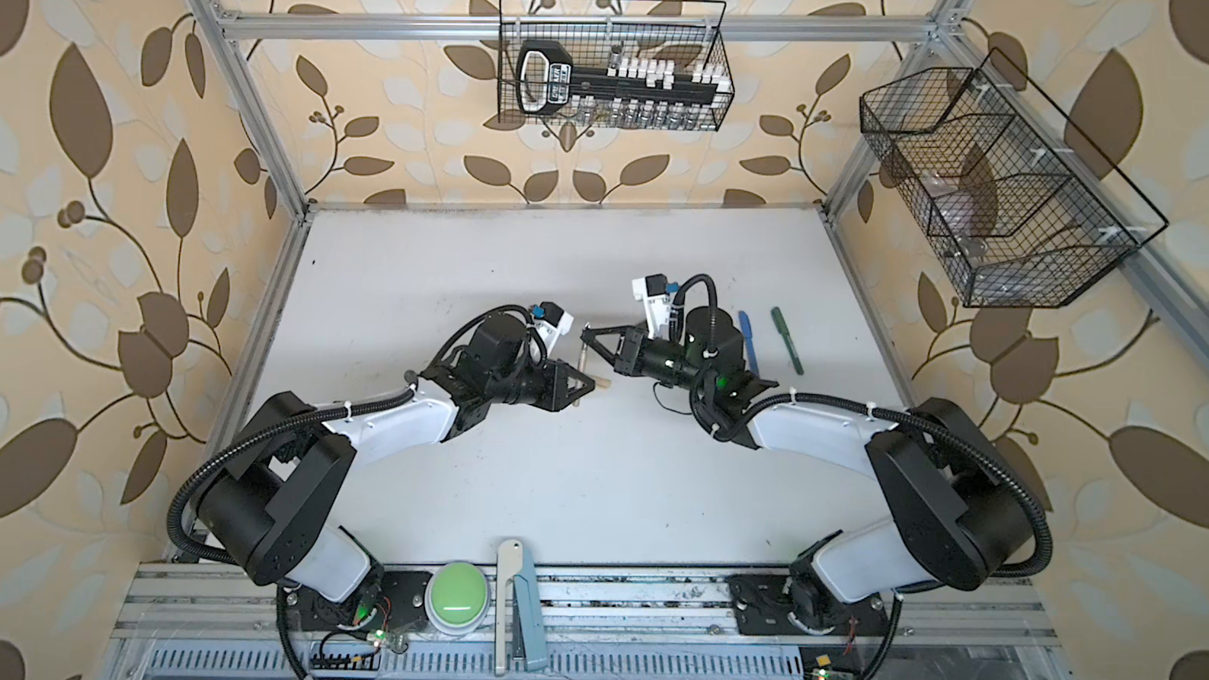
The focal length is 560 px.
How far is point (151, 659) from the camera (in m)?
0.717
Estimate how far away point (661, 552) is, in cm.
80.4
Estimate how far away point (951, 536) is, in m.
0.435
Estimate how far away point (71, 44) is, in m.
0.667
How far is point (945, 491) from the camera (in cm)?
45.0
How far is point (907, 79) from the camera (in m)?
0.834
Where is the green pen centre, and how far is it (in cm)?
(776, 313), 104.6 cm
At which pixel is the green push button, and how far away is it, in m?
(457, 595), 0.738 m
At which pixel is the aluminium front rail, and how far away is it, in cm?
(589, 603), 76.0 cm
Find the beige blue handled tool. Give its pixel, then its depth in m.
(516, 567), 0.750 m
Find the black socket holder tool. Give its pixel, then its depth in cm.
(546, 80), 85.0 cm
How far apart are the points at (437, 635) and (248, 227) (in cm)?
76.9
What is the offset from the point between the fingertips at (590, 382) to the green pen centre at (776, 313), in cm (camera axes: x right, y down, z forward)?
36.9, -8.4, 20.9
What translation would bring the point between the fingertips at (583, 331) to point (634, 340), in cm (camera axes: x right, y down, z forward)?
6.1, 0.0, -9.1
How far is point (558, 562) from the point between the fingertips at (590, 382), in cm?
25.4
